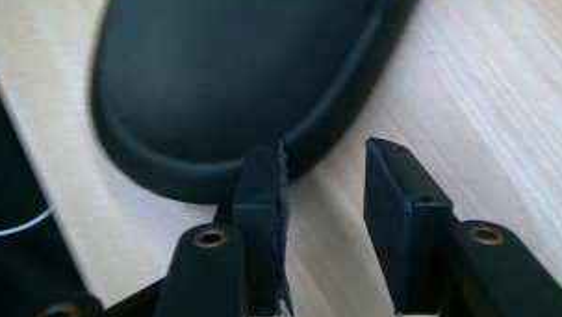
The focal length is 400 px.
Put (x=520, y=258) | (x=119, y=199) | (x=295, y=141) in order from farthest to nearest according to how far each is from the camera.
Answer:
(x=119, y=199) → (x=295, y=141) → (x=520, y=258)

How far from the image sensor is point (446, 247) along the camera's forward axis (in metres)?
0.071

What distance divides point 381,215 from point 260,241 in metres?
0.029

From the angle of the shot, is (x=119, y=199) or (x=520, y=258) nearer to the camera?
(x=520, y=258)

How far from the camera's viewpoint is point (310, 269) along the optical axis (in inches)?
4.91

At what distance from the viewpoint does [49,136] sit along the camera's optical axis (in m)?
0.147

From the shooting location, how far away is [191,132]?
0.395 ft

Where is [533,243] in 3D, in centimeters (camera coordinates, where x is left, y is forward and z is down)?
(-7.6, 11.9, 2.6)

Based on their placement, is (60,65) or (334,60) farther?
(60,65)

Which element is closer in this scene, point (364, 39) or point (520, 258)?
point (520, 258)

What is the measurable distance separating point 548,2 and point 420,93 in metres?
0.058

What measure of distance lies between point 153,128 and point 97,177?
3.4 centimetres

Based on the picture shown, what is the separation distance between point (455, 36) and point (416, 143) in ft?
0.140

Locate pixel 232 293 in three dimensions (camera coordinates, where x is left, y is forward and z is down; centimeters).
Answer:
(0.7, 5.7, 1.9)

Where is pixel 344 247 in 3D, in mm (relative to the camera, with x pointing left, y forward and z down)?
(-20, 125, 27)

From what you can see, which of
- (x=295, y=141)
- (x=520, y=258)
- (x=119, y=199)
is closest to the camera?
(x=520, y=258)

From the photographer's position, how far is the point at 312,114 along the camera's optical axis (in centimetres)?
11.7

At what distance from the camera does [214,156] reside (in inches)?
4.53

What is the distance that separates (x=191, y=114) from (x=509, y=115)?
10.2 cm

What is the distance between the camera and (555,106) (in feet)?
0.420

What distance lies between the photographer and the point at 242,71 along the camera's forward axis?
128 mm

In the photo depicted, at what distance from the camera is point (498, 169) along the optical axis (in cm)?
12.5

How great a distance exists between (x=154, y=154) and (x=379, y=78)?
0.075m
